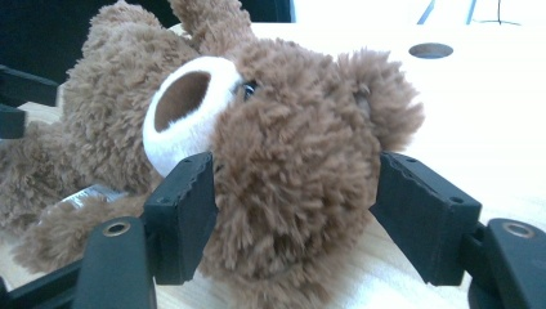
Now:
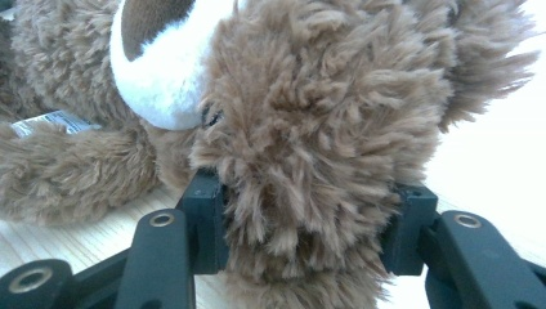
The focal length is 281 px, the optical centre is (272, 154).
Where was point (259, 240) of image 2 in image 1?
[250, 244]
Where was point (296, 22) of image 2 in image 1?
[262, 114]
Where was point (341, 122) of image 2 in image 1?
[292, 166]
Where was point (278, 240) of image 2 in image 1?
[261, 243]
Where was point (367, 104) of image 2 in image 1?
[305, 155]
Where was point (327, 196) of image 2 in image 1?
[288, 211]
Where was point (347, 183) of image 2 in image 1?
[298, 201]
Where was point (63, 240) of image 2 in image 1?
hidden
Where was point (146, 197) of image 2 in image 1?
hidden
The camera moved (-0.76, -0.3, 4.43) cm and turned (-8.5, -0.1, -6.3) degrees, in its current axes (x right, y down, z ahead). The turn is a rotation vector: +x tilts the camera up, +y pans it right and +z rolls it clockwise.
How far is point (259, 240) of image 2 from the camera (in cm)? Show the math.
Same point in image 1: (250, 244)
Lens distortion: small
Without the rotation = (250, 244) rotated by (8.5, 0.1, 6.3) degrees = (244, 197)
Shift in y = 197 - 240 = -43 px
Pixels from centre = 197 - 154 = 43 px
Depth = (focal length * move down - pixels from centre * move ahead) / shift = (281 * (-0.3) - 43 * 4.43) / (-43) = (-84.3 - 190.49) / (-43) = -274.79 / (-43) = 6.4 cm
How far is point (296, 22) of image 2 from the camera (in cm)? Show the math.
Same point in image 1: (262, 114)
Lens distortion: small
Without the rotation = (262, 114) rotated by (8.5, 0.1, 6.3) degrees = (269, 69)
Shift in y = 69 - 22 = 47 px
Pixels from centre = 69 - 154 = -85 px
Depth = (focal length * move down - pixels from centre * move ahead) / shift = (281 * (-0.3) - (-85) * 4.43) / 47 = (-84.3 - (-376.55)) / 47 = 292.25 / 47 = 6.2 cm
